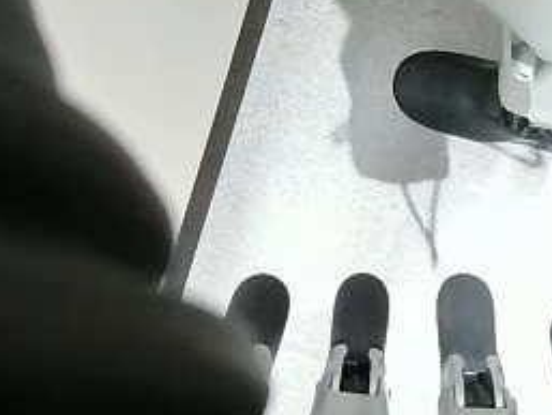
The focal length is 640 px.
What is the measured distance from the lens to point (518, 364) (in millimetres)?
504

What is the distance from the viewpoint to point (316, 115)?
56.7cm

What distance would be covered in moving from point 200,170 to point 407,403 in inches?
10.39

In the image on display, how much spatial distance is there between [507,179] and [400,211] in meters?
0.093

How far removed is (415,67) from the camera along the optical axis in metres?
0.526

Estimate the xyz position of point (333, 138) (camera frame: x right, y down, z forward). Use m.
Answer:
(0.053, -0.060, 0.563)

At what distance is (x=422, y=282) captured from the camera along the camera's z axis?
537 mm

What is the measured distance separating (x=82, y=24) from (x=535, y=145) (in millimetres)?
341

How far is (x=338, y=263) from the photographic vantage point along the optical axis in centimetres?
55.4

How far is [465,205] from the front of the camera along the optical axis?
0.529 metres

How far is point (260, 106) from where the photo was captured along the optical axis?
0.577m

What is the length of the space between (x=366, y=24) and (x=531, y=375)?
12.93 inches

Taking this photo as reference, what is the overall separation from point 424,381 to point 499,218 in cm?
15.4

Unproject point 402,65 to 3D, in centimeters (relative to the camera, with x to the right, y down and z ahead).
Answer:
(10.7, -11.7, 53.5)

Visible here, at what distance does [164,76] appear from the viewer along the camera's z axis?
452mm

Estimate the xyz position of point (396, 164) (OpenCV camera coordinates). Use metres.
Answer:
(0.105, -0.037, 0.547)

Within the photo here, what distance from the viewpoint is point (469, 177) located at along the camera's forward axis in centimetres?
52.9
